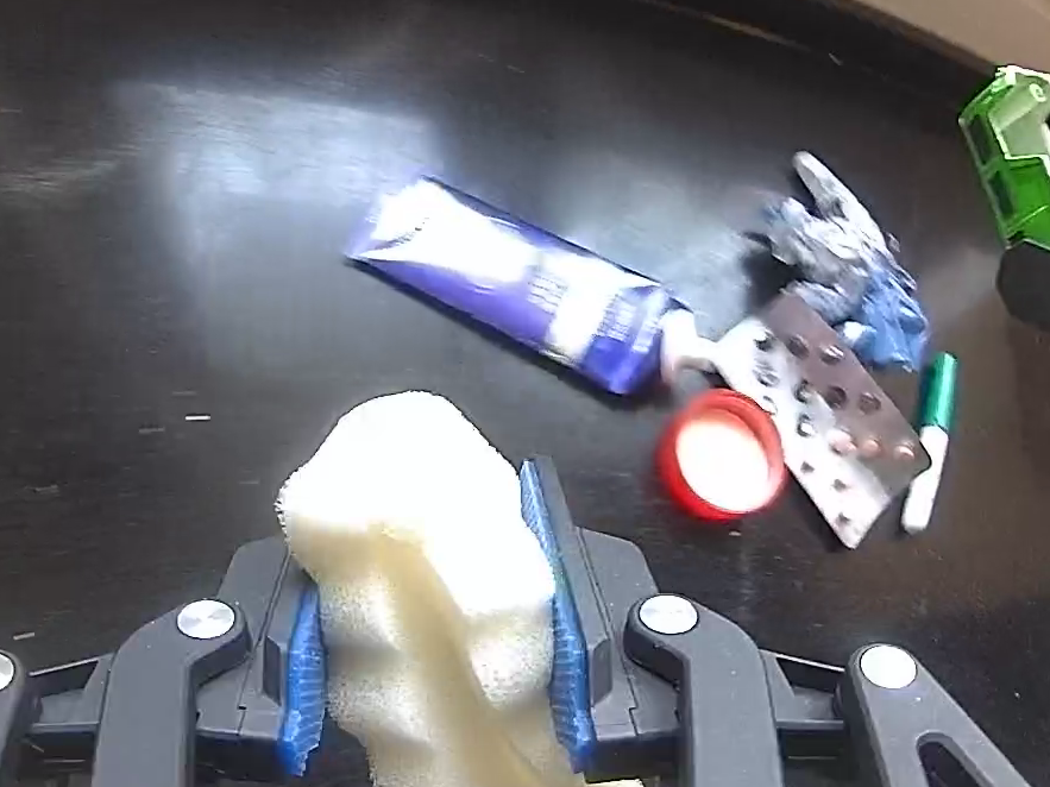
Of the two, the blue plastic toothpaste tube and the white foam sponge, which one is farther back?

The blue plastic toothpaste tube.

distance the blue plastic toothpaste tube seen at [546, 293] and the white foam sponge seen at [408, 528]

22 cm.

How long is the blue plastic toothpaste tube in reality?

13 cm.

